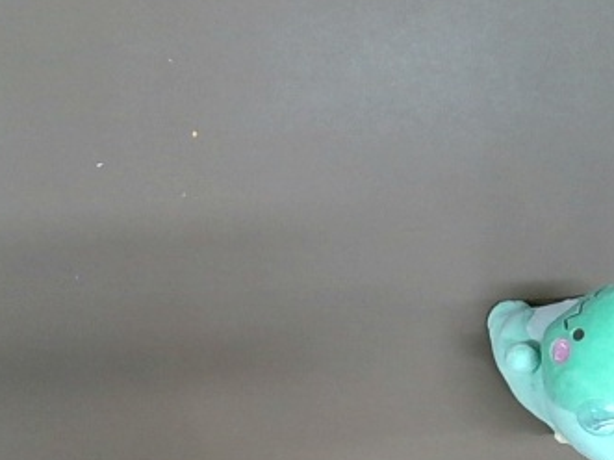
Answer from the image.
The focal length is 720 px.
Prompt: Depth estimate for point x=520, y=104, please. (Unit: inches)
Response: Roughly 23.2 inches

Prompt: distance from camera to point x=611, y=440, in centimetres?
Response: Roughly 45.0 centimetres

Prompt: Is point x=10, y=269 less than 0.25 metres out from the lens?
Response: No

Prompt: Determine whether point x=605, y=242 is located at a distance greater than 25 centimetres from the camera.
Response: Yes

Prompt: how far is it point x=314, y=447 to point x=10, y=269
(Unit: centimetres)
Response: Roughly 30.6 centimetres

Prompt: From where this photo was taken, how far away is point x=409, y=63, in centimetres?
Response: Roughly 58.6 centimetres

